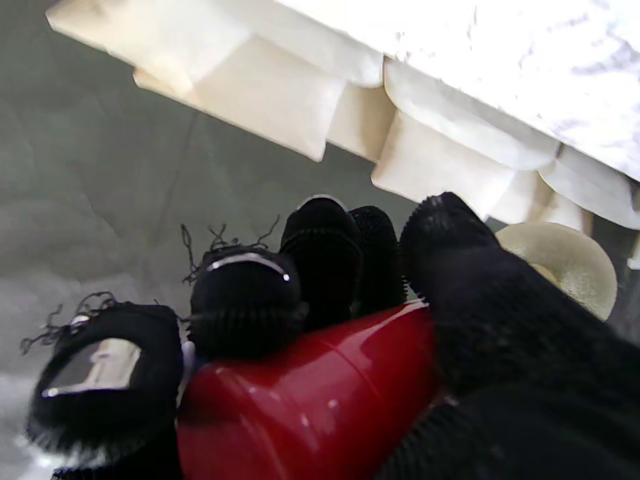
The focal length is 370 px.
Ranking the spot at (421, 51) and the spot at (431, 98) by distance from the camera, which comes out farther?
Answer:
The spot at (431, 98)
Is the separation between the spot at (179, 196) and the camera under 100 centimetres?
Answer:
Yes
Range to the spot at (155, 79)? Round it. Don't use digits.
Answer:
Fifty-four centimetres
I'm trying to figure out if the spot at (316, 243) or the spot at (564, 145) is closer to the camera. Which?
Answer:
The spot at (316, 243)
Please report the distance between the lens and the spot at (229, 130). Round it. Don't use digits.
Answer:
Sixty centimetres
